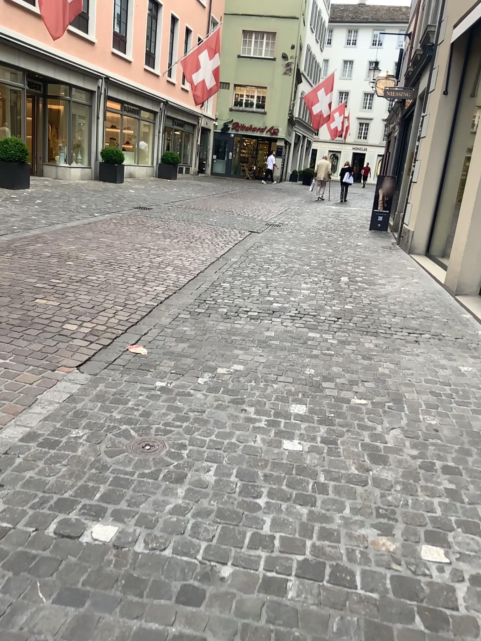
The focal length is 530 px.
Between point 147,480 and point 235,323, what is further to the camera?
point 235,323

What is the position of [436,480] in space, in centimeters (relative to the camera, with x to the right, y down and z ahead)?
(88, 75, 238)

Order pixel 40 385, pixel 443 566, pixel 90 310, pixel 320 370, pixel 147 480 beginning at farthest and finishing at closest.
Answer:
pixel 90 310
pixel 320 370
pixel 40 385
pixel 147 480
pixel 443 566

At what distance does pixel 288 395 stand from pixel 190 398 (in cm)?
58

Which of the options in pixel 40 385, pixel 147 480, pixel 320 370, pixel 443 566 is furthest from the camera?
pixel 320 370

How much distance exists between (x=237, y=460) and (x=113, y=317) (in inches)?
87.2

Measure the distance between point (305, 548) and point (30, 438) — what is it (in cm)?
137

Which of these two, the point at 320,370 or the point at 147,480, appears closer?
the point at 147,480

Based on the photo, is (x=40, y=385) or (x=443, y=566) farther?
(x=40, y=385)

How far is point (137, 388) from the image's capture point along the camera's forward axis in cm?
310

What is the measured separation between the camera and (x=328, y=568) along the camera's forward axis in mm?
1809

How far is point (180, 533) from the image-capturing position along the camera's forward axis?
193cm

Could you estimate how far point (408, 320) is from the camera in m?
4.86

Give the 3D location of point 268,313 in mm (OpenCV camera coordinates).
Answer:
(257, -4, 4801)

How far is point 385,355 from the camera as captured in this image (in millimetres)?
3949

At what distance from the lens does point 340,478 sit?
92.0 inches

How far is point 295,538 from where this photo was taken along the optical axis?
194 centimetres

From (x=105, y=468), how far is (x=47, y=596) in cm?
69

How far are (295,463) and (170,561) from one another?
0.81 meters

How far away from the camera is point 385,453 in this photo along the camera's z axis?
2.58 metres

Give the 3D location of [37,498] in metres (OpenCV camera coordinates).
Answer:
(-0.78, 0.71, 2.06)

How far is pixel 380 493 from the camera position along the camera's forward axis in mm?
2252

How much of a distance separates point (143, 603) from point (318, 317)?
11.1 feet
